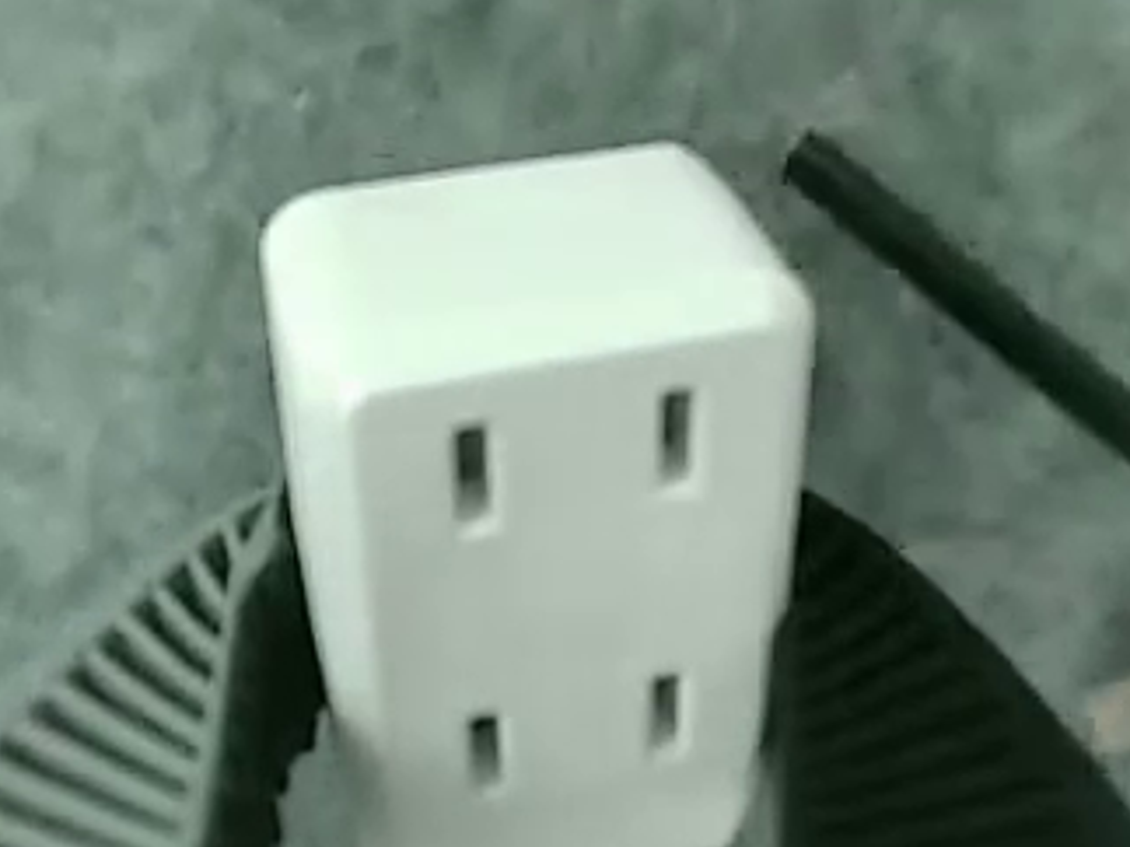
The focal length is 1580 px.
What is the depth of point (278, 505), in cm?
11.6
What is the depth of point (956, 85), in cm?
12.4
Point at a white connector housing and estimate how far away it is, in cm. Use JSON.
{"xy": [544, 365], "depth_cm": 8.8}
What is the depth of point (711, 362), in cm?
9.1
